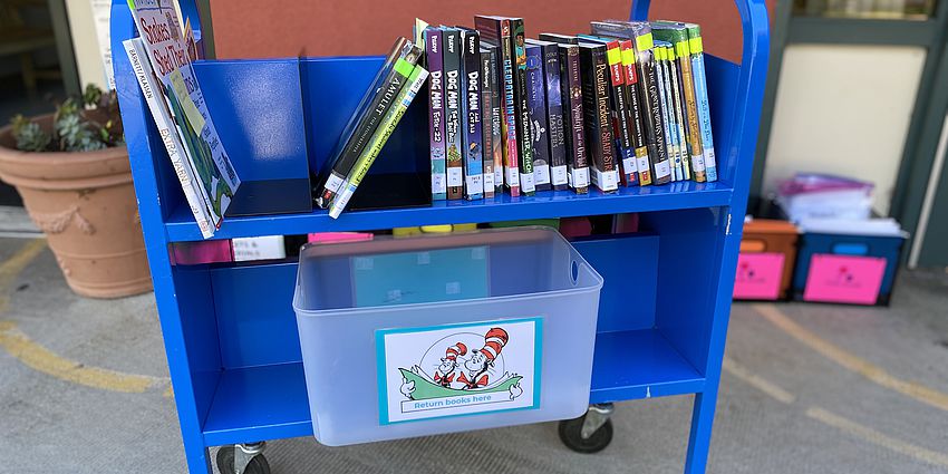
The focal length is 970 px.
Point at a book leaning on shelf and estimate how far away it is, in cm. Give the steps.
Pixel: (367, 118)
Edges: (318, 203), (412, 42)
Size in pixels = sqrt((412 - 318)**2 + (203 - 42)**2) = 186 px
Real size ~ 23.9 cm
Distance = focal length * real size / size in pixels = 970 * 23.9 / 186 = 124.6 cm
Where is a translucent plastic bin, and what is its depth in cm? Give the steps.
Pixel: (445, 332)
Edges: (302, 348), (595, 317)
Size in pixels = sqrt((595 - 302)**2 + (348 - 317)**2) = 295 px
Real size ~ 40.8 cm
Distance = focal length * real size / size in pixels = 970 * 40.8 / 295 = 134.2 cm
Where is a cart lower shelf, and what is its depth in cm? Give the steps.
Pixel: (292, 418)
Edges: (208, 414), (689, 365)
Size in pixels = sqrt((689 - 208)**2 + (414 - 365)**2) = 483 px
Real size ~ 73.6 cm
Distance = focal length * real size / size in pixels = 970 * 73.6 / 483 = 147.8 cm
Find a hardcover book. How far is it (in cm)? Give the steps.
Pixel: (168, 134)
Edges: (131, 40), (211, 237)
Size in pixels = sqrt((211 - 131)**2 + (237 - 40)**2) = 213 px
Real size ~ 25.0 cm
Distance = focal length * real size / size in pixels = 970 * 25.0 / 213 = 113.8 cm
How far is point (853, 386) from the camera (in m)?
1.955
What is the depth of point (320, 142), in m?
1.458
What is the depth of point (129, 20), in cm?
115.9
